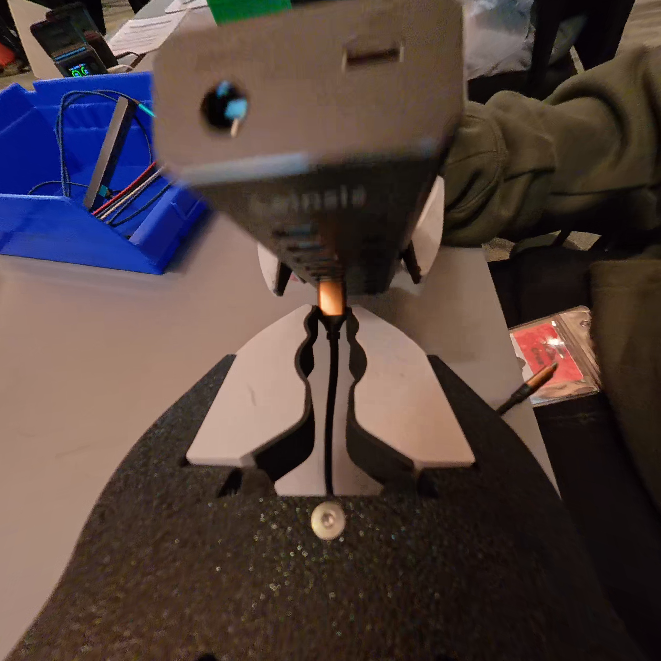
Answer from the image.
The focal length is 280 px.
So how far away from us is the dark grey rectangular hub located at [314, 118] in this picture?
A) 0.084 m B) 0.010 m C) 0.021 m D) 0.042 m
D
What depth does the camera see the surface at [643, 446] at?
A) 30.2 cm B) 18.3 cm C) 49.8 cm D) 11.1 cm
B
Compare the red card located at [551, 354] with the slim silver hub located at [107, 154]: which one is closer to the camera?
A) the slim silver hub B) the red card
B
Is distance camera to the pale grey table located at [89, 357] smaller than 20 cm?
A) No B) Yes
A
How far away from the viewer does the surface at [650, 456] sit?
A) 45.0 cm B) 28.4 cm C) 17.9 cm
C
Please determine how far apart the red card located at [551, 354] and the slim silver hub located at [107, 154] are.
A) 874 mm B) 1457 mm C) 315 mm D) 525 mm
D
